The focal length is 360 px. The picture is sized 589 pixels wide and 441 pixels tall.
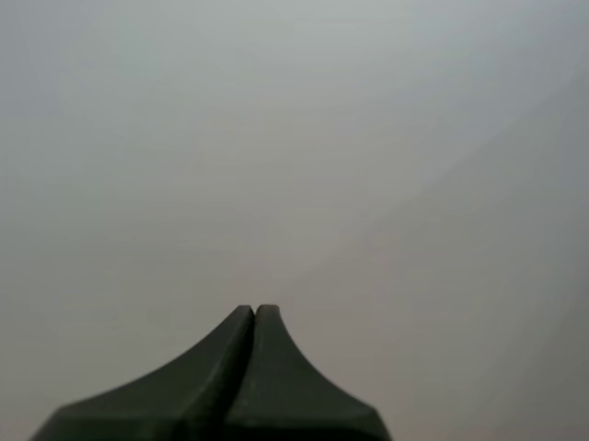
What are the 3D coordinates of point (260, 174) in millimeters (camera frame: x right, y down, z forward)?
(-34, -47, 336)

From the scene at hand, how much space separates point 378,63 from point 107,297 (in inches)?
13.80

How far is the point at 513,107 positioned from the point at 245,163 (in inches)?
9.96

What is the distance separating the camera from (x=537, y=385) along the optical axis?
40.7 cm

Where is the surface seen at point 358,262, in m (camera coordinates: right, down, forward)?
(0.062, 0.039, 0.361)

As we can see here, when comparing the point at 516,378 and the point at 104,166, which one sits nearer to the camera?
the point at 104,166

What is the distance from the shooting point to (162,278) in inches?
14.29

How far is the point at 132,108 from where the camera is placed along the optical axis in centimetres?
31.9

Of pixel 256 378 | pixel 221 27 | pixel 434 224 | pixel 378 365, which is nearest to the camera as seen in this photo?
pixel 256 378

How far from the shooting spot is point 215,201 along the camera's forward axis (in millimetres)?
343

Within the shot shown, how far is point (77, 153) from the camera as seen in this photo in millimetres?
328

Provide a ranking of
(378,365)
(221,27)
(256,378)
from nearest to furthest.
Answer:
(256,378) < (221,27) < (378,365)

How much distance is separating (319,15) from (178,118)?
0.154m

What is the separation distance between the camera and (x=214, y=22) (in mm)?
303

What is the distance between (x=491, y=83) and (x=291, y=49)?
183mm

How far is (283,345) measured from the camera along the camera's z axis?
0.085 metres

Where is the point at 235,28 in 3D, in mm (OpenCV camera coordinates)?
(-53, -168, 304)

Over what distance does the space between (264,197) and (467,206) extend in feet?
0.651

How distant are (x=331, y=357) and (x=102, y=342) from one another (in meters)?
0.249

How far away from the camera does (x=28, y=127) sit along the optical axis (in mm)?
321

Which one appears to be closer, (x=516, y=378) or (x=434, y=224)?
(x=434, y=224)

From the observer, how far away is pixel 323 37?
30.8cm

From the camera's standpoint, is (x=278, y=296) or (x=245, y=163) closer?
(x=245, y=163)
